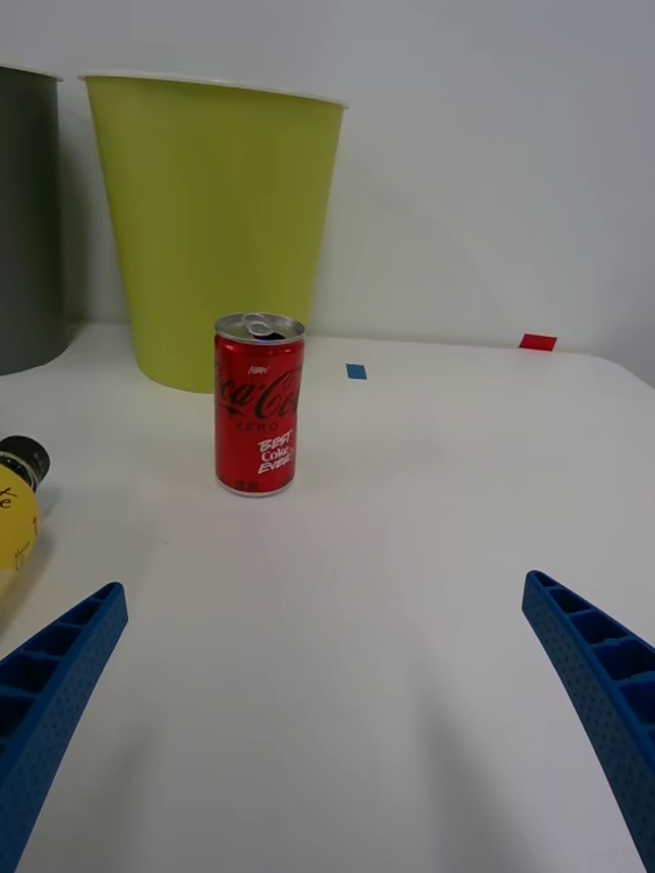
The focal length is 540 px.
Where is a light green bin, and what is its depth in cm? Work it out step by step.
Location: (220, 233)
Endpoints: (173, 386), (215, 85)
Size in the image = sqrt((215 - 173)^2 + (386 - 85)^2) = 304 px
Physical size ≈ 22.9 cm
Distance = focal length * physical size / size in the image = 540 * 22.9 / 304 = 40.7 cm
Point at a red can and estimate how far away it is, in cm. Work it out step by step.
Location: (258, 405)
Endpoints: (259, 314), (259, 495)
Size in the image = 495 - 314 = 181 px
Physical size ≈ 11.2 cm
Distance = focal length * physical size / size in the image = 540 * 11.2 / 181 = 33.4 cm
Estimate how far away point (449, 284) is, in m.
0.61
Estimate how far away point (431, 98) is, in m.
0.51
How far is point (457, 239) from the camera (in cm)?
58.5
